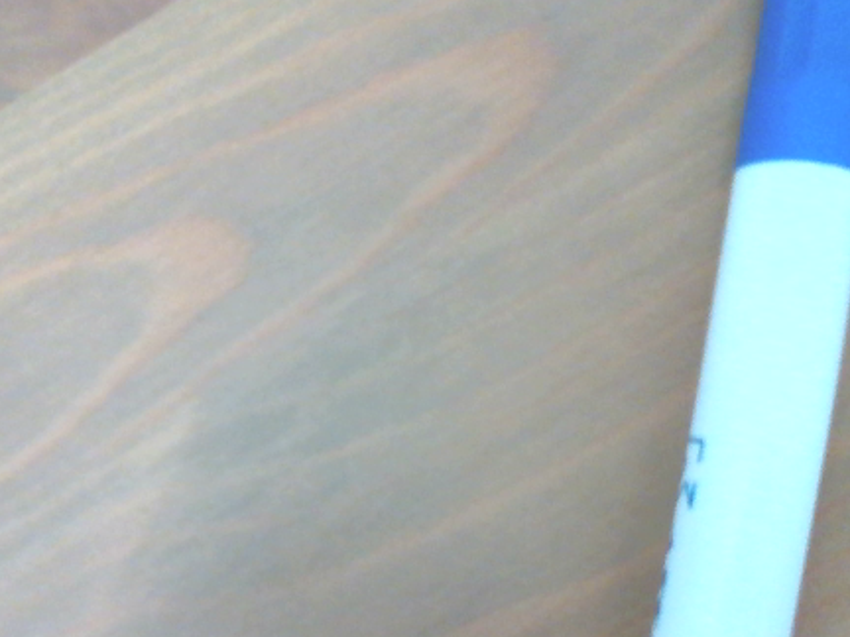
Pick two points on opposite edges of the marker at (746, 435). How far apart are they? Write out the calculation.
Real size ≈ 1.4 cm
Opposite edges: (694, 426), (826, 449)
Apparent size = √((826 - 694)² + (449 - 426)²) = 134 px
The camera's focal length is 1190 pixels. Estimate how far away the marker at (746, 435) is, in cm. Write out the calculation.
Distance = focal length · real size / apparent size = 1190 · 1.4 / 134 = 12.4 cm
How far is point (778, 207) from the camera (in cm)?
13.1
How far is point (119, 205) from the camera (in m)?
0.153
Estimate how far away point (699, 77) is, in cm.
14.6
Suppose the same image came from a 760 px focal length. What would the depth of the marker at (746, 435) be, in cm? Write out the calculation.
Distance = focal length · real size / apparent size = 760 · 1.4 / 134 = 7.9 cm
